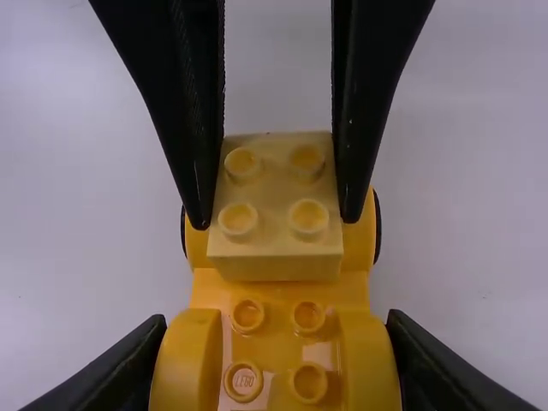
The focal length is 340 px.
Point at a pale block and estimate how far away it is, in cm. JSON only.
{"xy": [274, 210], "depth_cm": 8.9}
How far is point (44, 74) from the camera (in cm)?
18.6
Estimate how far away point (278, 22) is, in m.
0.201
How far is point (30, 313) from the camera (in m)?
0.115
